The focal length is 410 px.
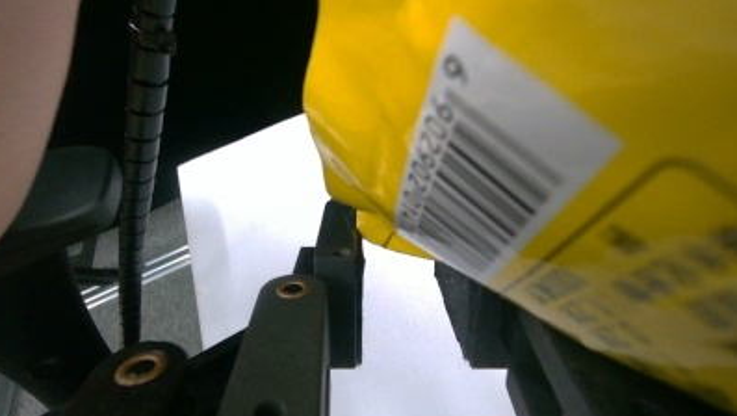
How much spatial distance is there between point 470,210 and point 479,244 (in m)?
0.016

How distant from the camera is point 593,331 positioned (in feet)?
0.181

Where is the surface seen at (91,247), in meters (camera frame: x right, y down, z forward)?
(-0.874, 0.126, 1.268)

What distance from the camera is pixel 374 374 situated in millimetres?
215

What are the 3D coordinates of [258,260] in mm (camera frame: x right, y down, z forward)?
(-77, 37, 283)

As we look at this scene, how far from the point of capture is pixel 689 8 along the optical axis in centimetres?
3.3

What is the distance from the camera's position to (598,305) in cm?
6.2

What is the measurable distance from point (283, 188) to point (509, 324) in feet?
0.895

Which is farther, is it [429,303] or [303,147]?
[303,147]

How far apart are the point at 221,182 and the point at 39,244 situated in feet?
0.494

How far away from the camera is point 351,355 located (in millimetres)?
84

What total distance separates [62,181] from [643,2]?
288mm

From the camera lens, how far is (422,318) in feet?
0.755

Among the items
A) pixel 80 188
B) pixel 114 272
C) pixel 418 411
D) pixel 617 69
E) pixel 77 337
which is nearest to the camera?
pixel 617 69

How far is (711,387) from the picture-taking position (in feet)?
0.163

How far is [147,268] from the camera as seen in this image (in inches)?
48.57

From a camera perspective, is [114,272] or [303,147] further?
[114,272]

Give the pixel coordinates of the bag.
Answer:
[550,123]
